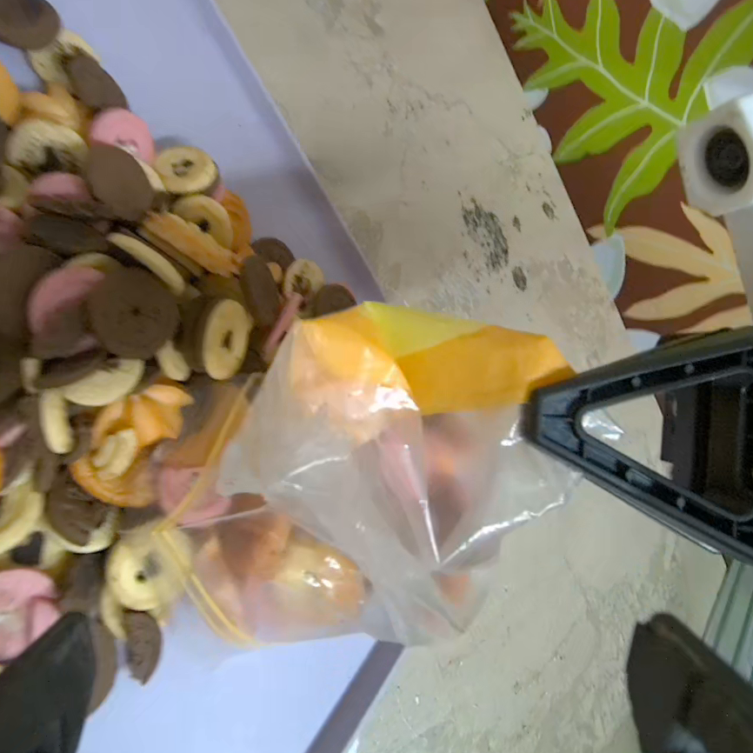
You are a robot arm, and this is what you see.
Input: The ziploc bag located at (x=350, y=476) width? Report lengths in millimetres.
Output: ~103 mm.
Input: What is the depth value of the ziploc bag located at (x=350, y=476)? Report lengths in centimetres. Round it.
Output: ~16 cm.
